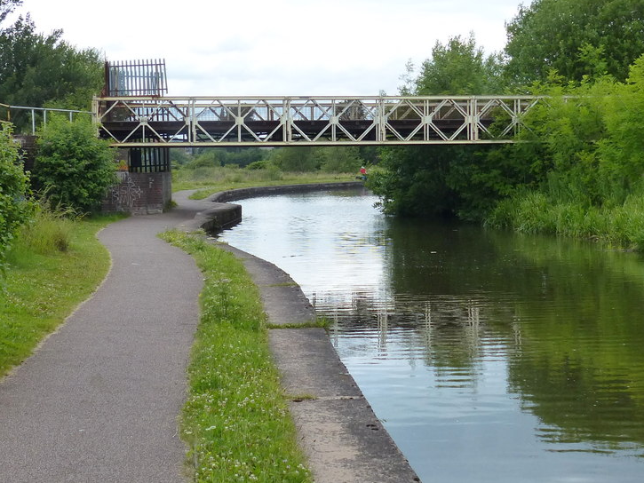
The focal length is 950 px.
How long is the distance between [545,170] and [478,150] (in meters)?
2.99

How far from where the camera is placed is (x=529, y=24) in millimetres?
45202

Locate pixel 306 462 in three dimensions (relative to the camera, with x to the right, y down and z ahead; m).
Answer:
(-0.10, 1.42, 6.14)

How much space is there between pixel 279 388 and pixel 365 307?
23.3ft

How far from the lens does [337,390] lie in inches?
320

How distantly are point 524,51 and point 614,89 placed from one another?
14.3 m

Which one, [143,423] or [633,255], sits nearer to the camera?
[143,423]

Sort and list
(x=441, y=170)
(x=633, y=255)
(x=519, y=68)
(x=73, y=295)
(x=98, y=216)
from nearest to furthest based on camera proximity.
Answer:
(x=73, y=295) < (x=633, y=255) < (x=98, y=216) < (x=441, y=170) < (x=519, y=68)

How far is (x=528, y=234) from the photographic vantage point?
28.7m

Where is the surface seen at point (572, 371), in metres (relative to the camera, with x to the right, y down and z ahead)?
(2.73, 1.42, 10.43)

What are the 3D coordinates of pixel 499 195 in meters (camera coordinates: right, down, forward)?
(6.42, -1.65, 34.51)

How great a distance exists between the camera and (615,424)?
27.7 feet

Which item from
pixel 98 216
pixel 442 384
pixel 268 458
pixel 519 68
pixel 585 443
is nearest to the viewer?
pixel 268 458

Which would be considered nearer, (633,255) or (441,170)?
(633,255)

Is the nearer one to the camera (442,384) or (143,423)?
(143,423)

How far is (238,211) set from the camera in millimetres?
37838

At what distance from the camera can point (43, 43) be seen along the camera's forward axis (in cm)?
5929

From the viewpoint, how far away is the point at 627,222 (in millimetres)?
24107

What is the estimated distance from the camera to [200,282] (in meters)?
14.6

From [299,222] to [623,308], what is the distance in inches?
859

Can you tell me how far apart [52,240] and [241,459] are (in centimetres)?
1226

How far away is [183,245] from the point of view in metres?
20.4

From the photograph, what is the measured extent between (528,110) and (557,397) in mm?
25861
